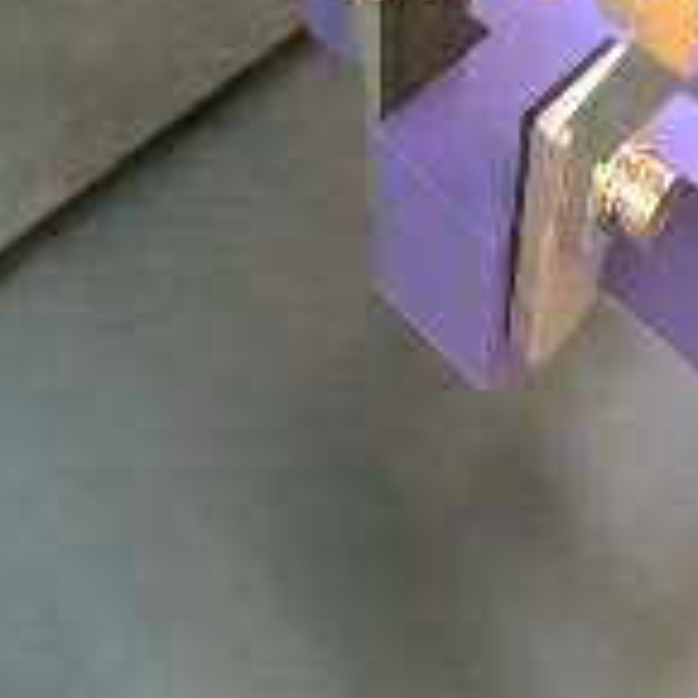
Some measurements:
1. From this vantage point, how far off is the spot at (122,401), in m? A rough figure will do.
Roughly 0.22 meters.
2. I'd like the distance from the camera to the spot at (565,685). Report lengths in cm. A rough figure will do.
Roughly 18 centimeters.
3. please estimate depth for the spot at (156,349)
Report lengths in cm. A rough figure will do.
Roughly 23 centimeters.
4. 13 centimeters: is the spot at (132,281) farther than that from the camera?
Yes.
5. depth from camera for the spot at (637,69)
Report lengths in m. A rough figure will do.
Roughly 0.11 meters.
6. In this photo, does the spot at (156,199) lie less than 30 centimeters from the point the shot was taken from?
Yes.
